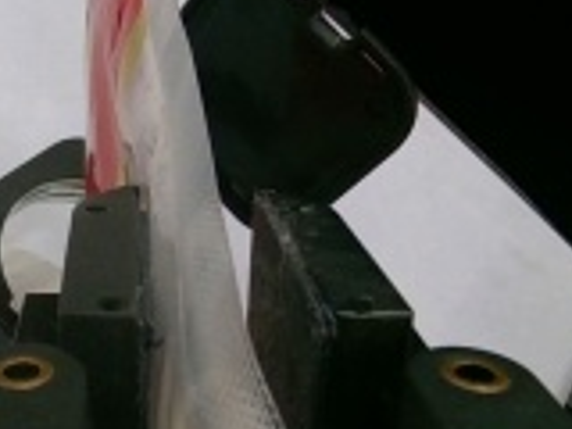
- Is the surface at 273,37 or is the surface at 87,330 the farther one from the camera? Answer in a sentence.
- The surface at 273,37 is the more distant one.
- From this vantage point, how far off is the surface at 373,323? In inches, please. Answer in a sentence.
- Its depth is about 3 inches.
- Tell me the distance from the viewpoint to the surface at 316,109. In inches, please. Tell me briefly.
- Approximately 9 inches.
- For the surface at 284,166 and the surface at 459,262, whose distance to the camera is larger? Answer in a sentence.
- The surface at 459,262, it's more distant.
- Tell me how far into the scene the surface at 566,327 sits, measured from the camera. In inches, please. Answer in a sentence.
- It's about 19 inches away.
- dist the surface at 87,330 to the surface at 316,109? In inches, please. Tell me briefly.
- ~6 inches
